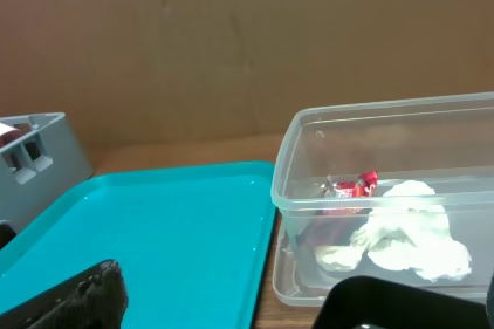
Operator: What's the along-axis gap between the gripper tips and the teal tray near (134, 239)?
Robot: Approximately 26.9cm.
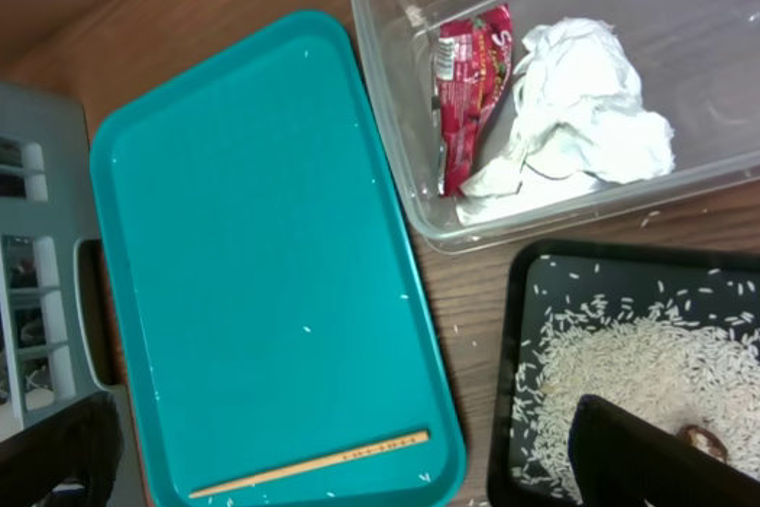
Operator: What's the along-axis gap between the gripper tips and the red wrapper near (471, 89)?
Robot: Approximately 27.5cm.
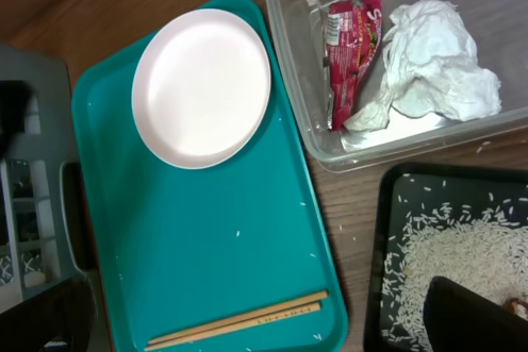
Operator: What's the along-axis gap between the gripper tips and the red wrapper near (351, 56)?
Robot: Approximately 27.2cm.
